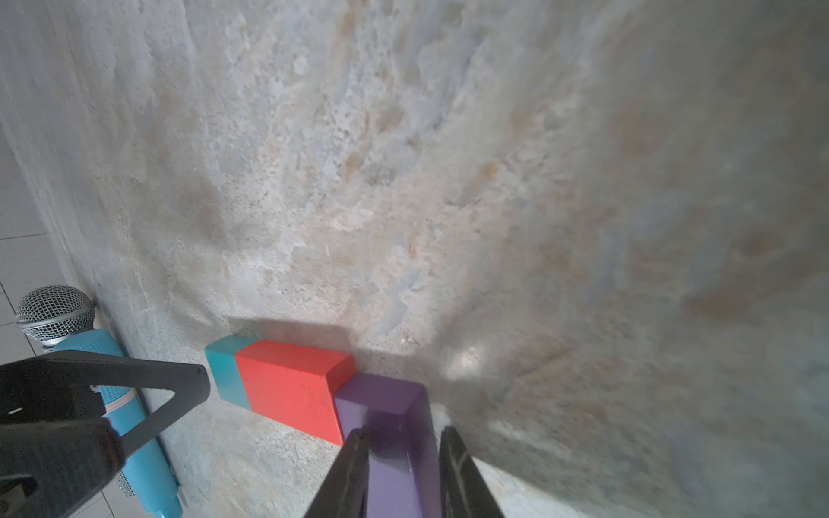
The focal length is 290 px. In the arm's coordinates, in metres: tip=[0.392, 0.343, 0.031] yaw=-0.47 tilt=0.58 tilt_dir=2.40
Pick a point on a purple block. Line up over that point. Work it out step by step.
Purple block: pixel (385, 403)
Spot straight below the gripper: (405, 437)
Gap right in the picture ~ -0.007 m
Gap up in the picture ~ 0.011 m
Picture right, in the arm's axes = (cos(yaw), sin(yaw)) = (cos(-0.47), sin(-0.47)) = (0.892, -0.453)
Picture up, in the arm's axes = (-sin(yaw), cos(yaw)) = (0.453, 0.892)
Move = gap right * picture right + gap up * picture up = -0.007 * (0.892, -0.453) + 0.011 * (0.453, 0.892) = (-0.001, 0.013) m
Goal = tip + move = (0.392, 0.343) + (-0.001, 0.013) = (0.391, 0.356) m
Length of the move = sqrt((-0.001)**2 + 0.013**2) = 0.013 m
Lined up before the move (within 0.02 m)? 0.013 < 0.02, so yes
